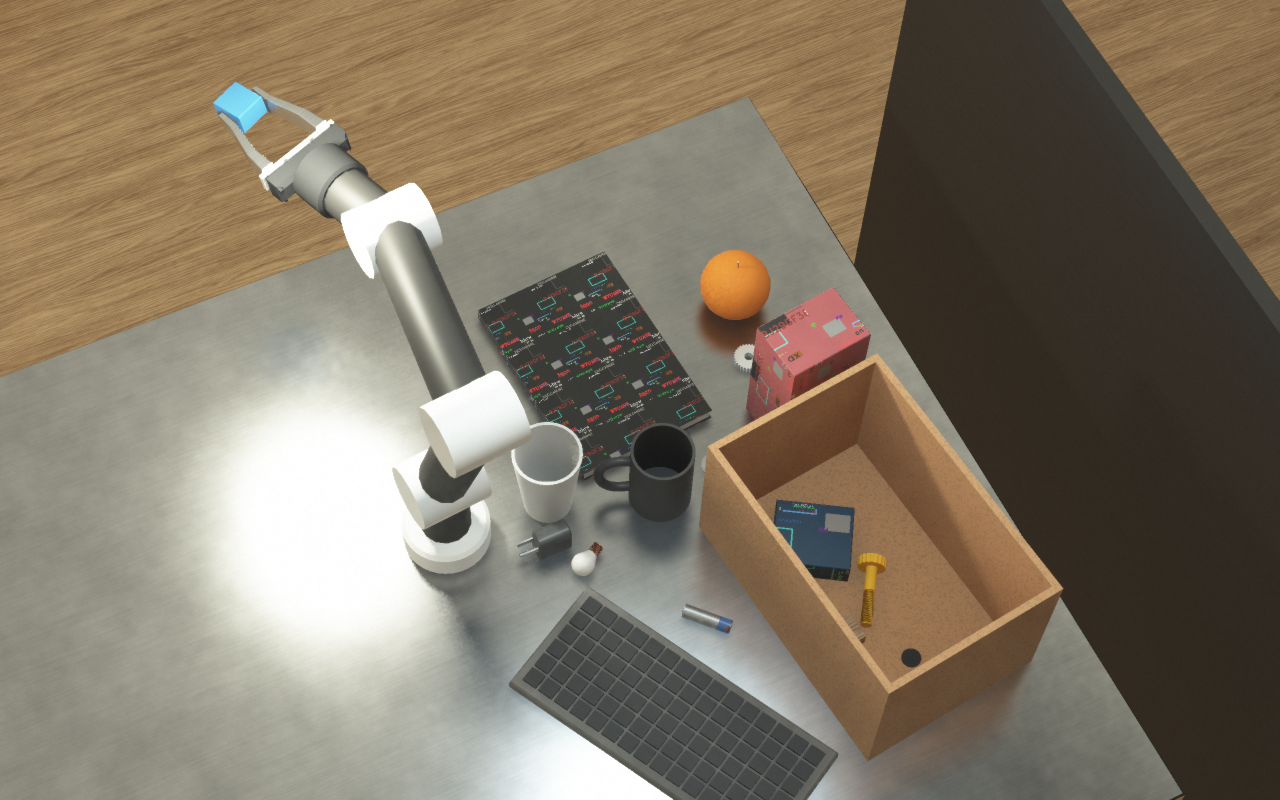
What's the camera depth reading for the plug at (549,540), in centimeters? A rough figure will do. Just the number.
230
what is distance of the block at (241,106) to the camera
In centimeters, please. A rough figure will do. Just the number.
229
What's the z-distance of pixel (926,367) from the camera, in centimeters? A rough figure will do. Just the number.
301
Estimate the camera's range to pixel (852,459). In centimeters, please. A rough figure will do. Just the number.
239
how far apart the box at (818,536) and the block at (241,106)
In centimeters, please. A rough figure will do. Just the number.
72
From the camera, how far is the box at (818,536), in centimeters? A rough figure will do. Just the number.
232
